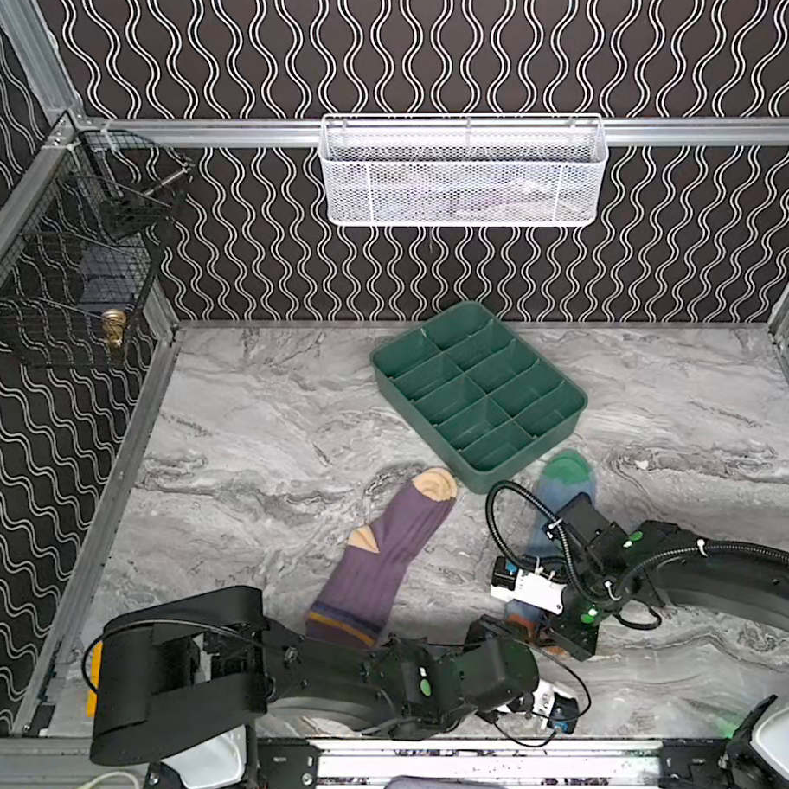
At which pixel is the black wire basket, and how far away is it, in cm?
(70, 268), 95.7 cm
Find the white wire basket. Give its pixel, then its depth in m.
(551, 176), 0.874 m
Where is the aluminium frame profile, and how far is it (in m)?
(46, 62), 0.859 m
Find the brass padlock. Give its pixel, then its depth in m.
(114, 321), 0.832 m
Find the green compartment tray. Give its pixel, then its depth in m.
(472, 387), 1.054 m
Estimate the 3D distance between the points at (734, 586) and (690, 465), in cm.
51.7
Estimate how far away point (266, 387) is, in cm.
113.8
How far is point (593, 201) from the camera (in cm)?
92.3
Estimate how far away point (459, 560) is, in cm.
93.8
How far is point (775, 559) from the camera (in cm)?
54.6
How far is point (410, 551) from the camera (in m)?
0.94
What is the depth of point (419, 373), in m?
1.08
